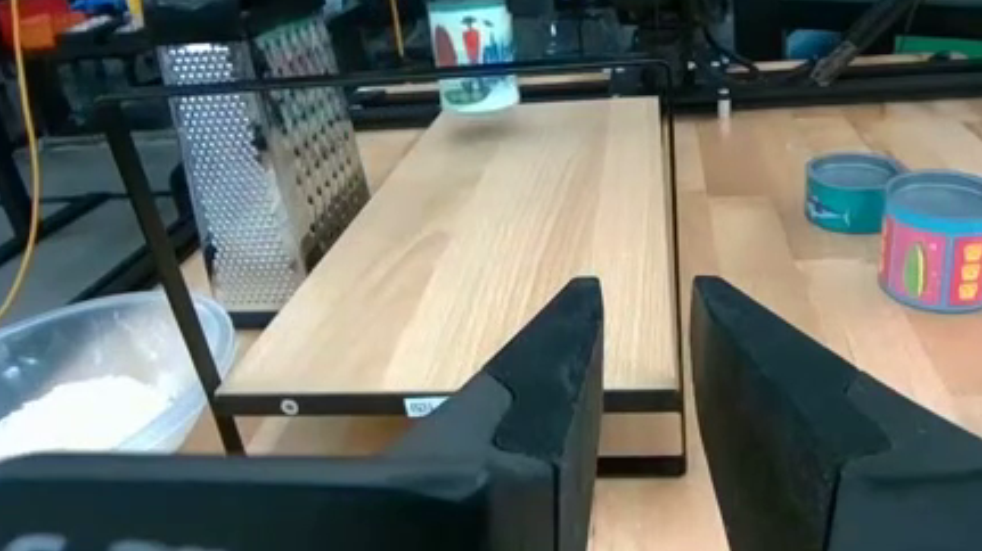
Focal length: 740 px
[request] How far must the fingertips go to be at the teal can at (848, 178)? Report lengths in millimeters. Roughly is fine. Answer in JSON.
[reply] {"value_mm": 429}
